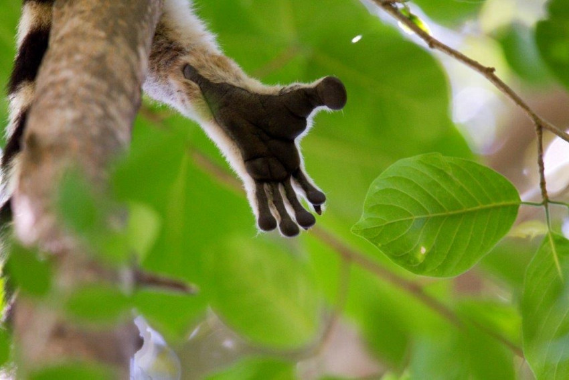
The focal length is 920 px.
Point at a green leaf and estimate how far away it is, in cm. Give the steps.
Position in the image: (438, 214)
Opposite edges: (353, 227), (518, 206)
Size in pixels = sqrt((518 - 353)^2 + (227 - 206)^2) = 166 px
Physical size: about 8.5 cm
Depth = focal length * physical size / size in pixels = 920 * 8.5 / 166 = 47.1 cm
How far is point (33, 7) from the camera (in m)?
0.54
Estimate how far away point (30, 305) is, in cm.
32.4
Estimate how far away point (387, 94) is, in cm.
59.9
